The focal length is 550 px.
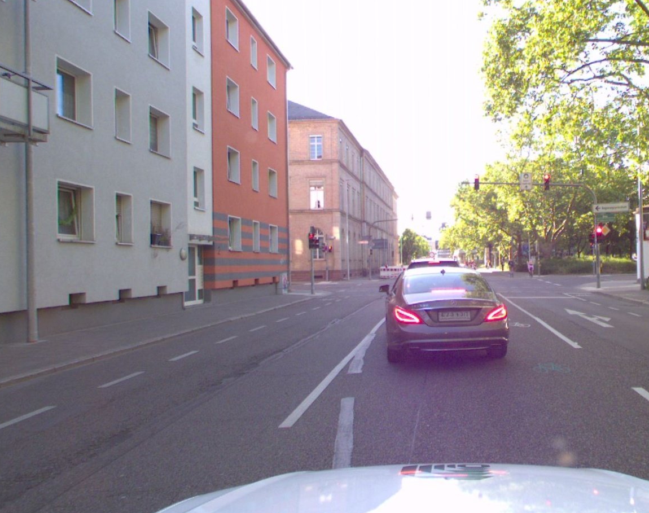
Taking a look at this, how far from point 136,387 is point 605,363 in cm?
642

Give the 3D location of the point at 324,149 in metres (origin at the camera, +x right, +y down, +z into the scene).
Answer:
(0.48, -8.95, 47.56)

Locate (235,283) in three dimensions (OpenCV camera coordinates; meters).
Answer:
(-3.37, 1.08, 23.67)

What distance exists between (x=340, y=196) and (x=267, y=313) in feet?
96.1

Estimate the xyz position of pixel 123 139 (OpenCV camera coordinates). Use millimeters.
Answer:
(-5187, -3155, 16341)

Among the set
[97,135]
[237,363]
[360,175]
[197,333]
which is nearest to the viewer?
[237,363]

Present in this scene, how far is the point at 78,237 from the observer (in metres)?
14.8

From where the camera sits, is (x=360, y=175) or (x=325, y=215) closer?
(x=325, y=215)

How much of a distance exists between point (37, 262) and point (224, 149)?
10.7 m

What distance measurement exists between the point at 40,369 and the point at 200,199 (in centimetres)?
1186

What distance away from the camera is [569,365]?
731 cm

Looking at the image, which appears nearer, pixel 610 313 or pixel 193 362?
pixel 193 362

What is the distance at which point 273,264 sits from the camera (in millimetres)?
28032

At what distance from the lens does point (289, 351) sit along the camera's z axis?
1019cm

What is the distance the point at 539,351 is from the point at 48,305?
34.1 ft

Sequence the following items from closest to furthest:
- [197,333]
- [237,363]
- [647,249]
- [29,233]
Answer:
1. [237,363]
2. [29,233]
3. [197,333]
4. [647,249]

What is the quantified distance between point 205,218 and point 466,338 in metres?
15.1

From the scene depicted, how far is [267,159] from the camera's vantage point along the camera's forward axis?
27.7 metres

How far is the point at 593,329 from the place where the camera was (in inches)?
431

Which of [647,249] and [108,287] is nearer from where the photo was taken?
[108,287]

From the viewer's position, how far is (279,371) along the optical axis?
324 inches

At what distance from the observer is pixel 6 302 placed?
12165 mm

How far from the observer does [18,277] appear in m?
12.5
